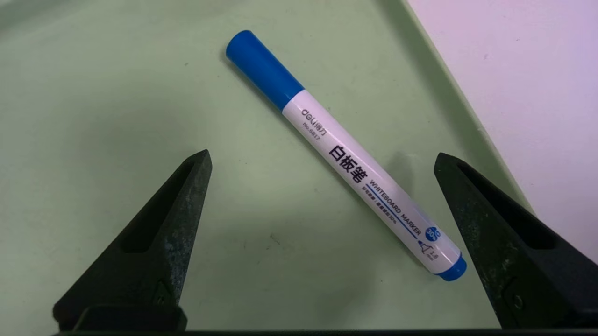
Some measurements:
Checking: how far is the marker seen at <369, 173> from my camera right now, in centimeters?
13.0
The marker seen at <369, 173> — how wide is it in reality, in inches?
0.6
